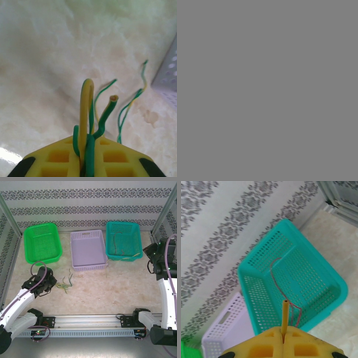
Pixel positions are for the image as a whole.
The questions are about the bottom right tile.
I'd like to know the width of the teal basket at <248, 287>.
25.9 centimetres

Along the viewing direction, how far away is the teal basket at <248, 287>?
52.6 centimetres

